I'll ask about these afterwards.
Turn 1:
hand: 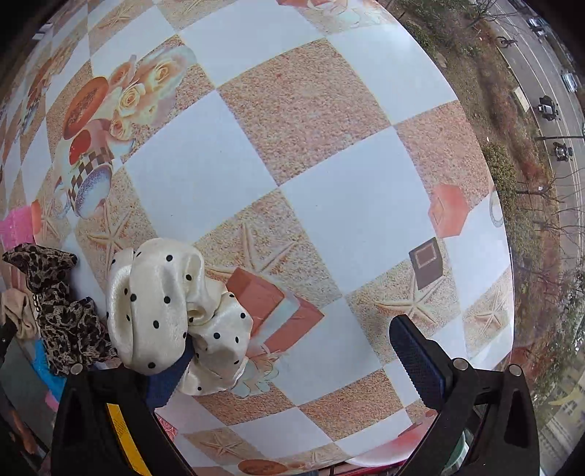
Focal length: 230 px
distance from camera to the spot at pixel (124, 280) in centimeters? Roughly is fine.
6 cm
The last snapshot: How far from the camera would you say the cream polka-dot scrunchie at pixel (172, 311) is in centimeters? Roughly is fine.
7 cm
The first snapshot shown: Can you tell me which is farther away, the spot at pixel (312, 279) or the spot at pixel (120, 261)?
The spot at pixel (312, 279)
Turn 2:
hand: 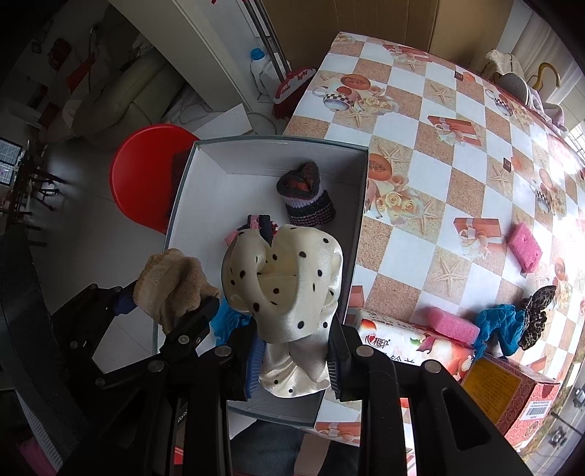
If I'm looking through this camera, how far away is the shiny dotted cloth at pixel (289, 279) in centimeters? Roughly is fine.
9 cm
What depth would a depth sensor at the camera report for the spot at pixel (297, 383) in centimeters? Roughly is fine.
12 cm
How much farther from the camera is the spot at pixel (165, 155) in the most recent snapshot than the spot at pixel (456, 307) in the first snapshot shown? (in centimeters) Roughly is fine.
43 cm
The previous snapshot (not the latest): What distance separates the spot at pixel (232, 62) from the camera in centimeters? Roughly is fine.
8 cm
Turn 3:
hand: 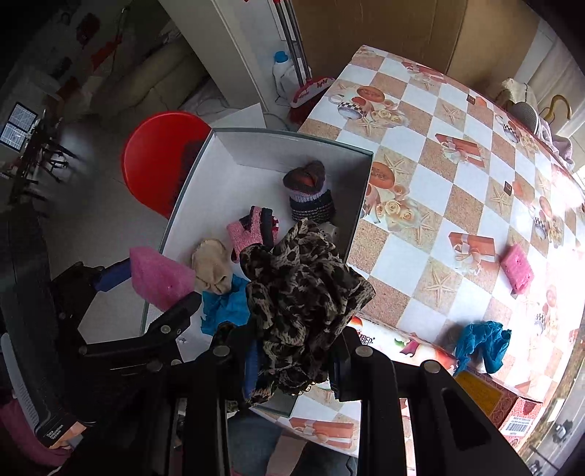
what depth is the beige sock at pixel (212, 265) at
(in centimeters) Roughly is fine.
25 cm
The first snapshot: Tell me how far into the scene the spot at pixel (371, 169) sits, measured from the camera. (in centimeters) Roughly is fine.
10 cm
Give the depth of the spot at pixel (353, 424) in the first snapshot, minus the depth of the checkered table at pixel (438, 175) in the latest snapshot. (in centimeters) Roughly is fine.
-14 cm
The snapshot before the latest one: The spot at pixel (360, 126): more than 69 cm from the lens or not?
No
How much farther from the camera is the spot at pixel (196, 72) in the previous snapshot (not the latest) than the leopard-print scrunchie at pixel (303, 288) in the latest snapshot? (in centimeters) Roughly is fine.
61 cm
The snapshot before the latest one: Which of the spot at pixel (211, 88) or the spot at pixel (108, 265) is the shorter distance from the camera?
The spot at pixel (211, 88)
